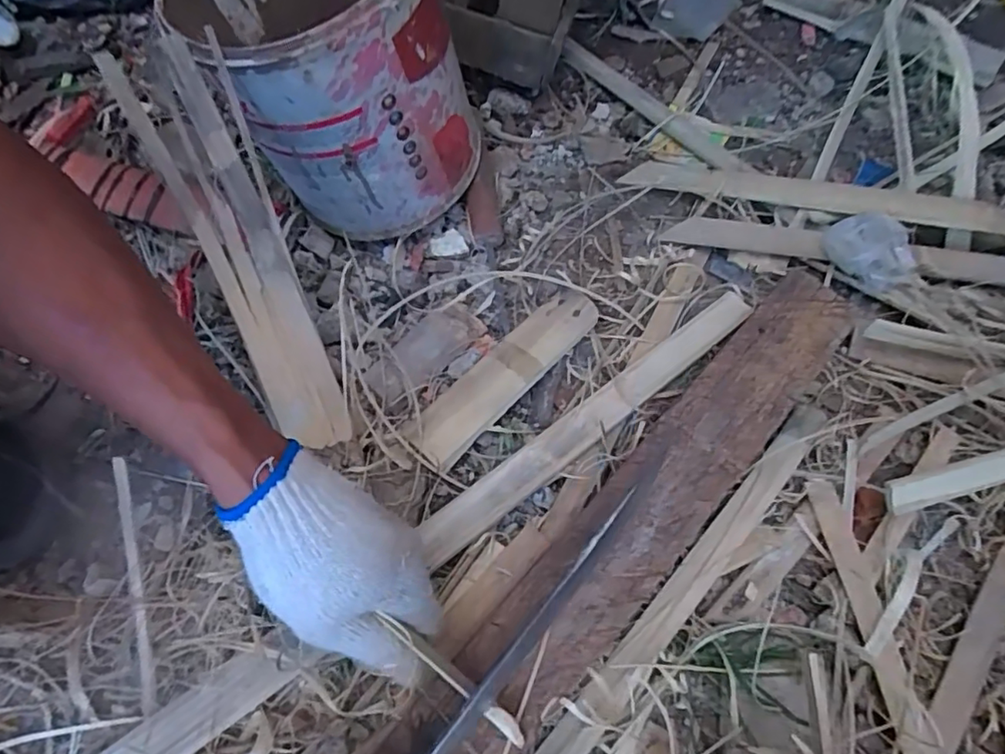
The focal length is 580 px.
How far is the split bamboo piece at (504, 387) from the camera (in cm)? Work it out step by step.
Opposite edges: (420, 452), (581, 294)
True span ≈ 17.6 cm
Span in the image = √((581 - 420)² + (452 - 294)²) = 226 px
Depth = focal length · true span / span in the image = 580 · 17.6 / 226 = 45.2 cm
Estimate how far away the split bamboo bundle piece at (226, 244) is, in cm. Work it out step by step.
Opposite edges: (158, 48), (351, 434)
True span ≈ 29.1 cm
Span in the image = √((351 - 158)² + (434 - 48)²) = 432 px
Depth = focal length · true span / span in the image = 580 · 29.1 / 432 = 39.1 cm
